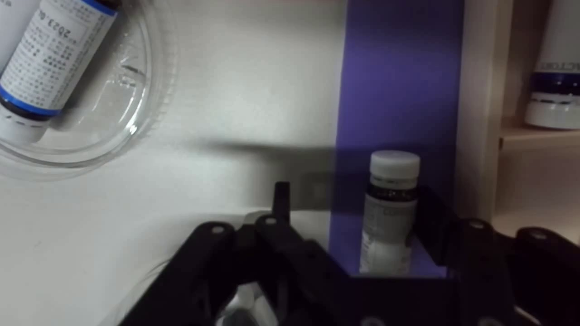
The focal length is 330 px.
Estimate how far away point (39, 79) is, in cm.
13.9
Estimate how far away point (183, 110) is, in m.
0.165
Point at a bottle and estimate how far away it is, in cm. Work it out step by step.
Location: (391, 189)
Opposite edges: (364, 211), (414, 216)
Size in the image = √((414 - 364)² + (216 - 211)²) = 50 px
Actual size ≈ 2.3 cm
Distance from the camera = focal length · actual size / size in the image = 330 · 2.3 / 50 = 15.2 cm
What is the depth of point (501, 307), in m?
0.074
